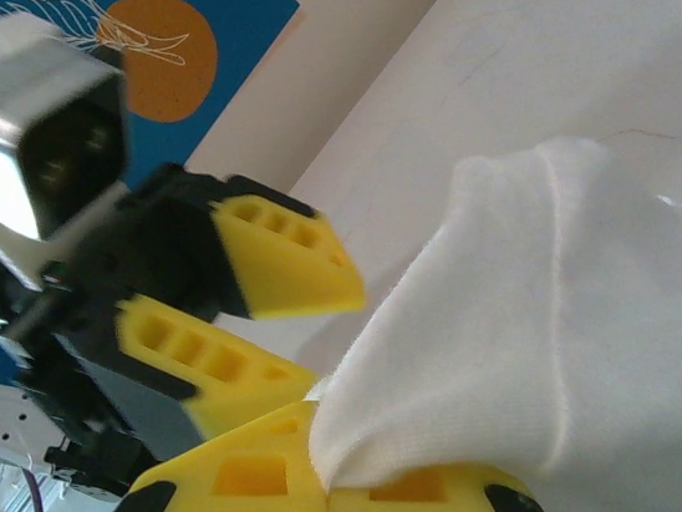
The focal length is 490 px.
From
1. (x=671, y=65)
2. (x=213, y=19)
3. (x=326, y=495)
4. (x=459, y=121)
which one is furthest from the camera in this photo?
(x=213, y=19)

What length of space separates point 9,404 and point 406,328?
1.487ft

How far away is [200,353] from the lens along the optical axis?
0.466 feet

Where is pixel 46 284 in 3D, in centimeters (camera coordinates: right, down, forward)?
(-9.8, 1.0, 15.9)

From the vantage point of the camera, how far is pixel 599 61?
0.415 m

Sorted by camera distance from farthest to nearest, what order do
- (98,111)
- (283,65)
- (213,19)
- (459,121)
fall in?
1. (283,65)
2. (213,19)
3. (459,121)
4. (98,111)

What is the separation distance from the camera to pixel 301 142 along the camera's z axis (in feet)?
2.507

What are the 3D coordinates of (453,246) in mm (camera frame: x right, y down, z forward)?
(21, -2, 92)

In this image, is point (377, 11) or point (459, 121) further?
point (377, 11)

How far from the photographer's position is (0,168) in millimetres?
119

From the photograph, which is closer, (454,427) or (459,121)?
(454,427)

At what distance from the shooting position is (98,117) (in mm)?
134

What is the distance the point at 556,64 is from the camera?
1.474ft

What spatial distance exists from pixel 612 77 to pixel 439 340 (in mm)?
407

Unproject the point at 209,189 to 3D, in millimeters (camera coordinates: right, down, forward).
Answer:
(-51, -25, 187)

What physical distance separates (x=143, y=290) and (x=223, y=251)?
0.033m

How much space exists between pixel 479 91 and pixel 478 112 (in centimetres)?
3.2

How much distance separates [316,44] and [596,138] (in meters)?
0.475

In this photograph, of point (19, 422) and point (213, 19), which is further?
point (213, 19)

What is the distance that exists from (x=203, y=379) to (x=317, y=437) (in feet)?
0.246

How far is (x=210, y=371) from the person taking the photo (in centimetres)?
13.8

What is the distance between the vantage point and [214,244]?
0.620 ft

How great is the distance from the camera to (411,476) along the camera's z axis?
0.068m
